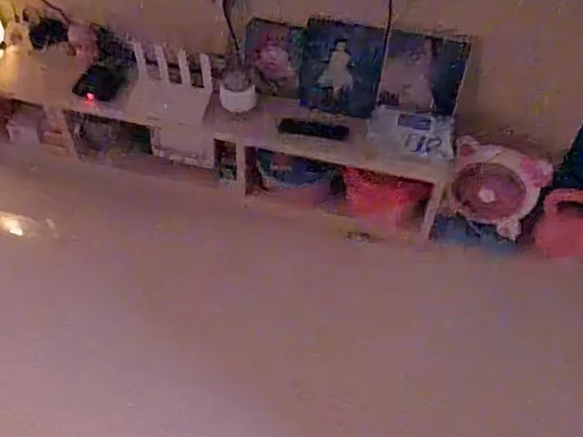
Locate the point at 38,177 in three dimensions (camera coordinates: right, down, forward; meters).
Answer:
(-0.714, -0.114, 1.725)

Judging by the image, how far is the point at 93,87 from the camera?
1579 mm

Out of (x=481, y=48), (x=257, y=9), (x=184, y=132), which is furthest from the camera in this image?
(x=184, y=132)

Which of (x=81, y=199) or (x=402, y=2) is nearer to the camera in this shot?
(x=402, y=2)

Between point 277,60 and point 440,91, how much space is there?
0.402 m

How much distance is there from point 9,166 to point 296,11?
0.939m

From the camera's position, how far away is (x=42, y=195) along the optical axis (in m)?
1.698

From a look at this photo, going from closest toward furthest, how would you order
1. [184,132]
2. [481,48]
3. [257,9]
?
[481,48], [257,9], [184,132]

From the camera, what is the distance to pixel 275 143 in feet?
5.064

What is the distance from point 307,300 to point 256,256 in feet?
0.620

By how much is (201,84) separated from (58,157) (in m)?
0.486

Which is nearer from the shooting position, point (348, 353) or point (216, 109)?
point (348, 353)

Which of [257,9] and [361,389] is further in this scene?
[257,9]

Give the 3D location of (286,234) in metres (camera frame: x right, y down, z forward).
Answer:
(-0.013, 0.040, 1.579)

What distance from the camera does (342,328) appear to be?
4.316 ft

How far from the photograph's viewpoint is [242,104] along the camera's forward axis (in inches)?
60.73

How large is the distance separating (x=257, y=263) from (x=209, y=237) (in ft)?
0.465

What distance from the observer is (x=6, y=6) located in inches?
62.34

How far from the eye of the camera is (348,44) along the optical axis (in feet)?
4.561

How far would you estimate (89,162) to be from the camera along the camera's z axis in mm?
1671

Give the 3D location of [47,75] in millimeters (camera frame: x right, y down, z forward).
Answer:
(-662, -390, 1664)

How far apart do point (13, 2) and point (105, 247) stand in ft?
2.244

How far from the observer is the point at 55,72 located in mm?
1664
